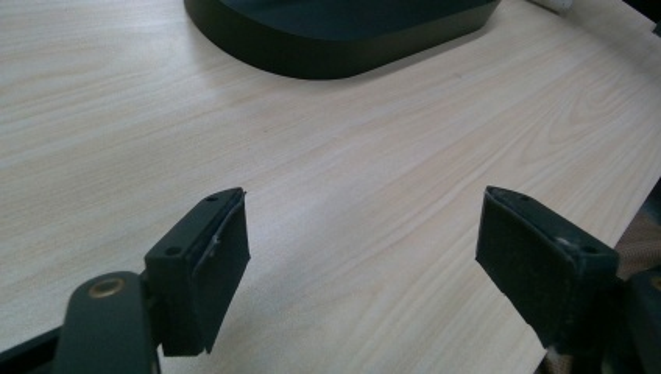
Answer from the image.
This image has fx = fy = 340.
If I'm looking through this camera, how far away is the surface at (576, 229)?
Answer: Roughly 73 millimeters.
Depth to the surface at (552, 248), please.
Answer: Roughly 70 millimeters.
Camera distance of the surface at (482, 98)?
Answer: Roughly 248 millimeters.
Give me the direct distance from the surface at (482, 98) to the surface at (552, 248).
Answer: Roughly 205 millimeters.
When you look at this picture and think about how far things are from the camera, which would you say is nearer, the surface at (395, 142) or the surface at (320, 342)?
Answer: The surface at (320, 342).
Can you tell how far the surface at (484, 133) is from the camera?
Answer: Roughly 228 millimeters.
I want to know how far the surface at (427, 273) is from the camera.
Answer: Roughly 162 millimeters.
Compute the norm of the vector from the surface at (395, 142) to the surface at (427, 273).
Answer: Roughly 79 millimeters.
